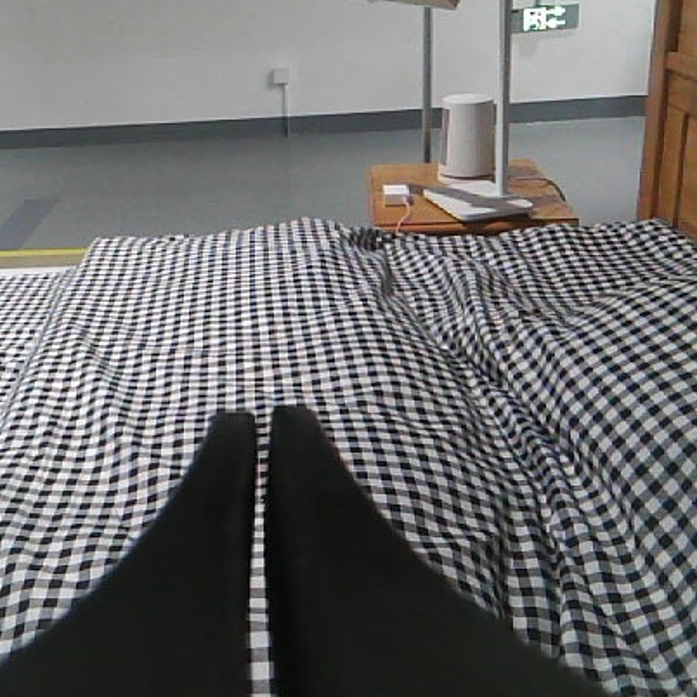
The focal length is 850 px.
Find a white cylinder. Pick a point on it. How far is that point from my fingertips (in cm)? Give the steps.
Where the fingertips would meet: at (264, 475), depth ≈ 12.0 cm
White cylinder: at (465, 113), depth ≈ 188.3 cm
Ahead = object depth − fingertip depth = 188.3 − 12.0 = 176.3 cm
Right of the fingertips ≈ 44.3 cm
Down from the fingertips ≈ -35.9 cm
Straight-line distance = √(ahead² + right² + down²) = √(176.3² + 44.3² + (-35.9)²) = 185.3 cm
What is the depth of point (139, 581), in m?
0.07
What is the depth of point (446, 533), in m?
0.70
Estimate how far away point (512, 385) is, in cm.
96.4
